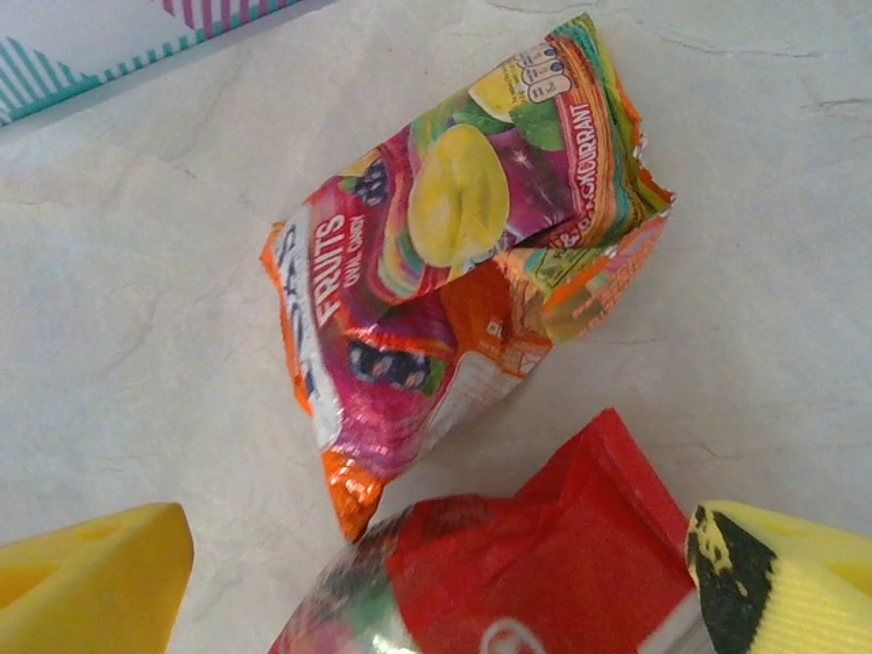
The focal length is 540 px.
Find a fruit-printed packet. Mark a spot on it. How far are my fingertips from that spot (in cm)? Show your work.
Where the fingertips would meet: pixel (438, 530), depth ~ 9.3 cm
Fruit-printed packet: pixel (492, 230), depth ~ 13.6 cm
Forward = object depth - fingertip depth = 13.6 - 9.3 = 4.3 cm
Right of the fingertips ~ 1.5 cm
Down from the fingertips ~ -6.0 cm
Straight-line distance = sqrt(forward**2 + right**2 + down**2) = sqrt(4.3**2 + 1.5**2 + (-6.0)**2) = 7.5 cm
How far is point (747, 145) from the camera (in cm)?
16.4
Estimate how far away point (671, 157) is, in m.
0.173
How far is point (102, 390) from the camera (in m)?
0.291
